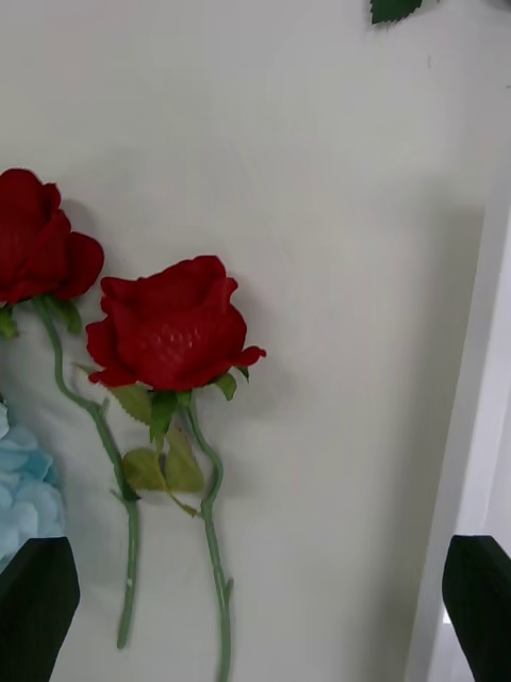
depth of the point at (317, 481): 24 centimetres.
camera range to the point at (21, 227): 21 centimetres.
closest to lens, the point at (151, 545) or the point at (232, 42): The point at (232, 42).
